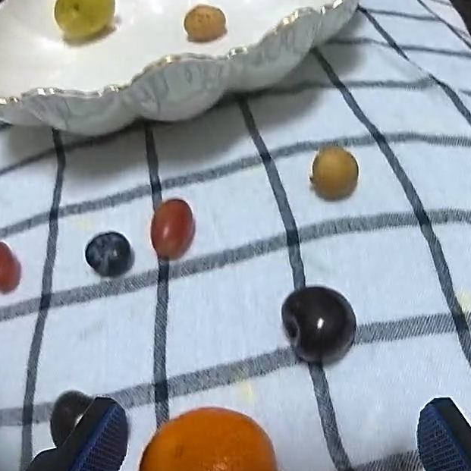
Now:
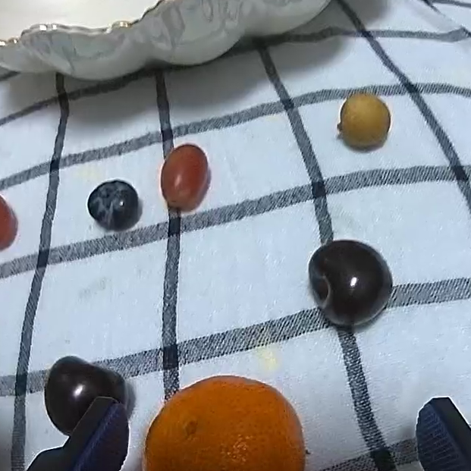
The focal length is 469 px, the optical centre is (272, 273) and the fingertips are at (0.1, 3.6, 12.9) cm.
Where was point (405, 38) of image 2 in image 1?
[376, 88]
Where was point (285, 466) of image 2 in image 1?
out of view
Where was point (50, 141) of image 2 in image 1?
[49, 192]
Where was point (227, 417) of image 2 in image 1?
[209, 440]
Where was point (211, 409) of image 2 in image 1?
[196, 435]
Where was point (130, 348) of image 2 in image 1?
[125, 383]
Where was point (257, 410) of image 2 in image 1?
[235, 435]
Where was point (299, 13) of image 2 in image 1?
[274, 71]
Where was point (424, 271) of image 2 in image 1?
[387, 311]
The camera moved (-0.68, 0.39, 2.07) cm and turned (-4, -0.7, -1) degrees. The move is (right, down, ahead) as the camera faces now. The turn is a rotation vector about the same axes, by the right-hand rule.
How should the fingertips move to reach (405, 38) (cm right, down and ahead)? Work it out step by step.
In image 1: (376, 88)
Lens distortion: too large to triangulate
Estimated depth ≈ 22.7 cm
Right of the camera ≈ 7.3 cm
Down from the camera ≈ -12.9 cm
Offset = (right, down, depth) - fingertips = (7.3, -12.9, 22.7) - (0.1, 3.6, 12.9) = (7.2, -16.5, 9.8) cm
Would closing now pinch that exact spot? no
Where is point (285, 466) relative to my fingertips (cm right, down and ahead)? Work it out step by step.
In image 1: out of view, so can't triangulate
Estimated depth ≈ 11.2 cm
Right of the camera ≈ 0.3 cm
Down from the camera ≈ 4.9 cm
Offset = (right, down, depth) - fingertips = (0.3, 4.9, 11.2) - (0.1, 3.6, 12.9) = (0.2, 1.3, -1.7) cm
Would closing now pinch that exact spot? yes
